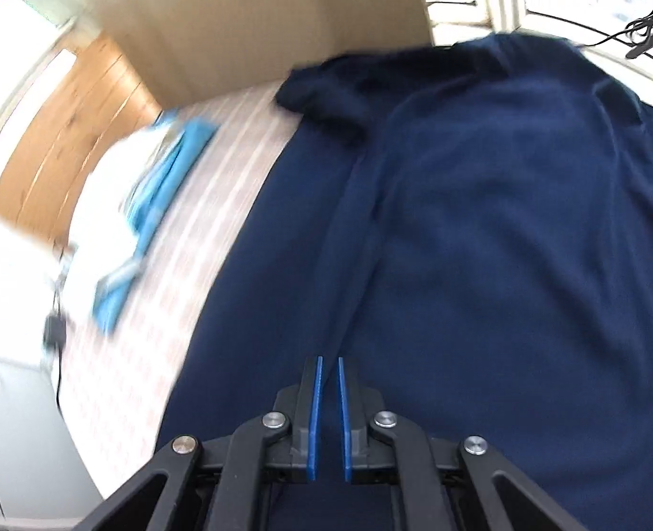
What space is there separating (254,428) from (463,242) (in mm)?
171

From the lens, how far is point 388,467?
57mm

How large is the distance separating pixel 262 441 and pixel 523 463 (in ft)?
0.54

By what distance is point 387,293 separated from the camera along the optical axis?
0.630ft

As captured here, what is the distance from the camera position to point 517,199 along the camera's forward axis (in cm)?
18.6

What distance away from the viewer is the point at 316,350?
0.636 feet

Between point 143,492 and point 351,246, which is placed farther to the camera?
point 351,246

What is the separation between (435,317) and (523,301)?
0.207ft

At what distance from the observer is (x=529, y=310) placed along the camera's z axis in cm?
15.7

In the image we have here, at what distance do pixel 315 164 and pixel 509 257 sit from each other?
17.6 centimetres

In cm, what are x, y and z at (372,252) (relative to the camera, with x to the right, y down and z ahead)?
(3.1, -0.9, 19.5)

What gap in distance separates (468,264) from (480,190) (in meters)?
0.06

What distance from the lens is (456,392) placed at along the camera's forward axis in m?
0.15

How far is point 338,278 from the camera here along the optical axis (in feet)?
0.65

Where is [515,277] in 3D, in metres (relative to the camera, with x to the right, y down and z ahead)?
(0.127, 0.006, 0.167)

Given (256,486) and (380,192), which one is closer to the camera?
(256,486)

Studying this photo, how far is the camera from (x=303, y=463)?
0.191 feet

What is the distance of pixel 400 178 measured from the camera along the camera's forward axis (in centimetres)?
21.2

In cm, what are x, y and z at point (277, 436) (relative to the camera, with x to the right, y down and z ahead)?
(-1.3, 4.3, 6.5)

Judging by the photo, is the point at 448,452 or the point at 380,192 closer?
the point at 448,452

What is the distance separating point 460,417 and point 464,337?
1.98 inches
